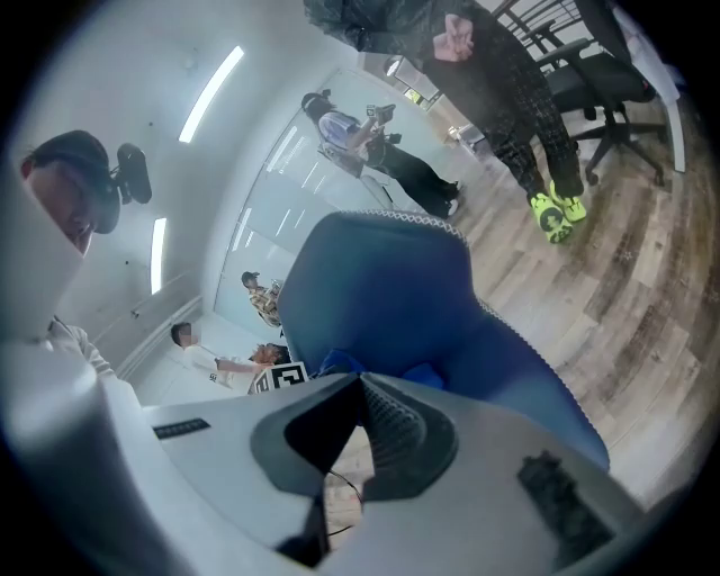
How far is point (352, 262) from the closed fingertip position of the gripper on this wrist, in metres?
0.208

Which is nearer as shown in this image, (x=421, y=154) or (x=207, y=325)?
(x=421, y=154)

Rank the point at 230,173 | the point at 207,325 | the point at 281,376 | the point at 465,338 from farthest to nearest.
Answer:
the point at 207,325 → the point at 230,173 → the point at 465,338 → the point at 281,376

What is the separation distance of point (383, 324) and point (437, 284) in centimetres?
11.9

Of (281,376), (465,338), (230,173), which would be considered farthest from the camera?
(230,173)

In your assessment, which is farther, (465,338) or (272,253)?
(272,253)

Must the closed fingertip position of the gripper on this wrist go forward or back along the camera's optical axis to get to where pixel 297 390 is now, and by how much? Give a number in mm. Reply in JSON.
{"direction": "back", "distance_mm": 32}

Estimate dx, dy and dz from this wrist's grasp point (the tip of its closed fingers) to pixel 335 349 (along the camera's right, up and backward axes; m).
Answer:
(-0.051, -0.072, -0.235)

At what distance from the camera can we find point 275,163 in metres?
2.082

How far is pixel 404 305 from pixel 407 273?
57mm

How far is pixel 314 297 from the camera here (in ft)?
1.097

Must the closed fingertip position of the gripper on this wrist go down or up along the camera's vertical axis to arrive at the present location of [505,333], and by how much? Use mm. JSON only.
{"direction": "down", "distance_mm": 32}

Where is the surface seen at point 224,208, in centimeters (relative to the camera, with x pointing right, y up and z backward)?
(-237.5, 138.5, -226.1)

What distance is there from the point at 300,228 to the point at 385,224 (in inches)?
105.31

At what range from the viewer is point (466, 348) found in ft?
0.991

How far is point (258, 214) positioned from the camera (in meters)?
2.384

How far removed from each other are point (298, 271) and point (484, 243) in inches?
43.37

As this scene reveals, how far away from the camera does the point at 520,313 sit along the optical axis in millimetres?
571

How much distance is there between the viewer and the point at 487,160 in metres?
1.215

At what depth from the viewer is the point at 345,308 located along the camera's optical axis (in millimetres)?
313

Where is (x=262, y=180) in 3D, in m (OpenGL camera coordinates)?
(-1.583, 1.716, -2.169)

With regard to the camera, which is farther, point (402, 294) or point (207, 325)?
point (207, 325)

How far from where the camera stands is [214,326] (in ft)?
9.603

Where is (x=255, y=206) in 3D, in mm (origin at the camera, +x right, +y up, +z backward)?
(-1744, 1352, -2327)

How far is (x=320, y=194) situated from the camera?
92.81 inches

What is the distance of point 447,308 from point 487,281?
0.734 meters

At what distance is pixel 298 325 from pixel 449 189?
1.794 metres
